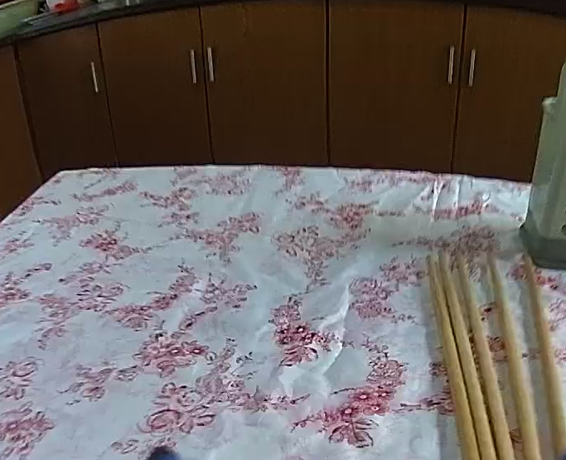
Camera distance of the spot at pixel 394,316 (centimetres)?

28.3

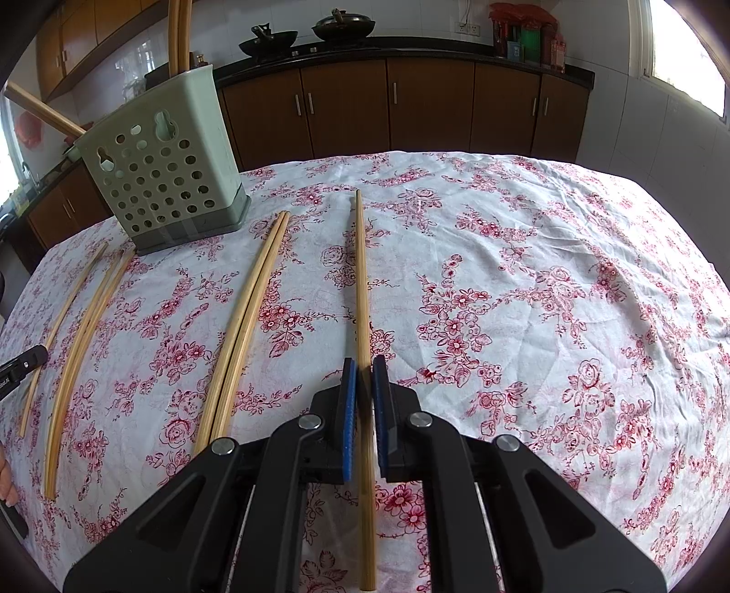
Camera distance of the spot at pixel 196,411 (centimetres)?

11.8

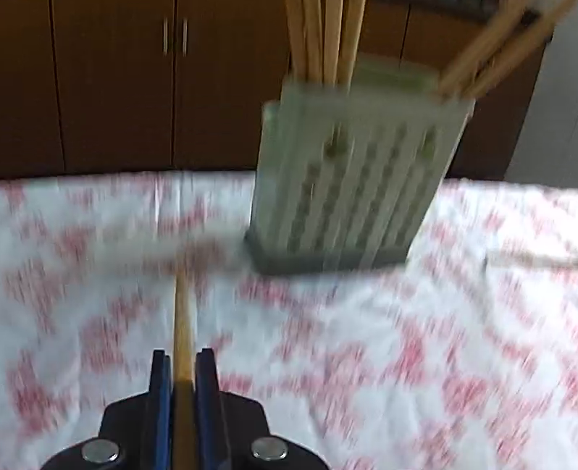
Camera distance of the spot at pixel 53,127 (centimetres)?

127.4

